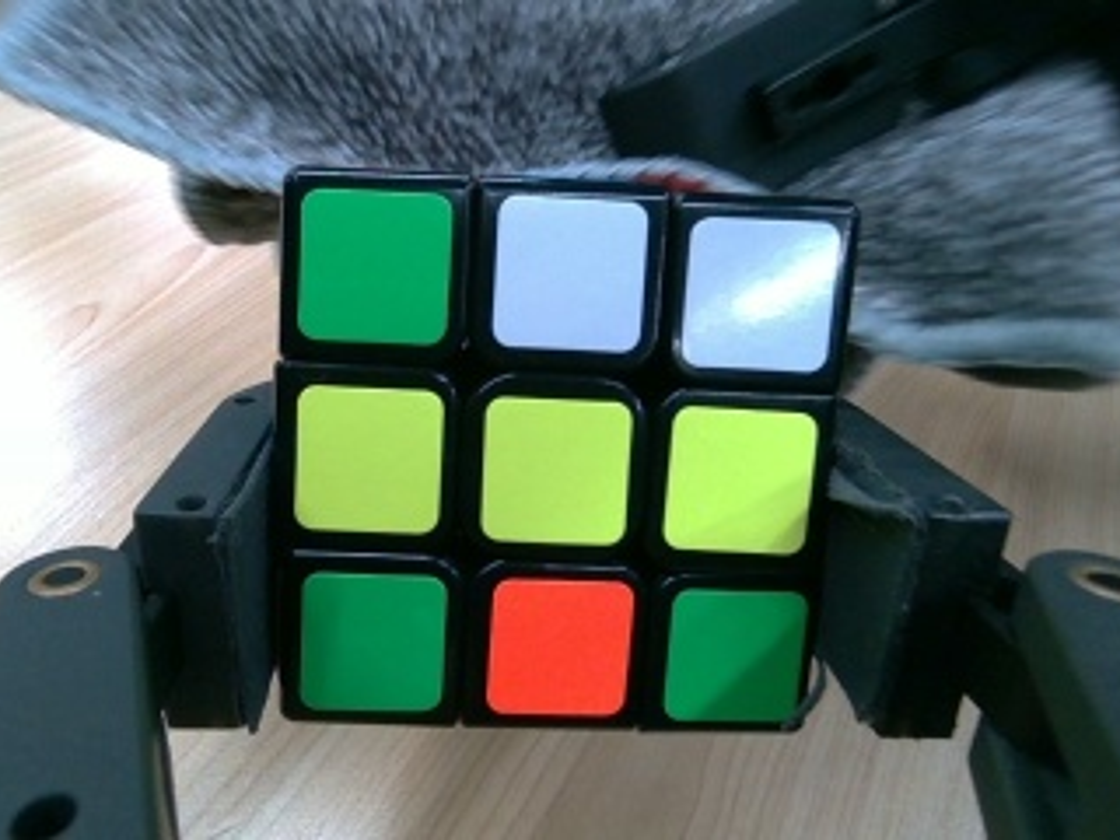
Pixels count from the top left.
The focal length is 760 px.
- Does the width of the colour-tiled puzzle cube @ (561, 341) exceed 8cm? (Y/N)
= N
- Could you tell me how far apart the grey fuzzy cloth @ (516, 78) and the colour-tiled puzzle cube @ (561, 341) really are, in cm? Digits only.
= 5.0
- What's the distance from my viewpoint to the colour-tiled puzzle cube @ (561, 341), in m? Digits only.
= 0.082
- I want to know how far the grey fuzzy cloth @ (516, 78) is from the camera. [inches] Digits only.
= 4.3
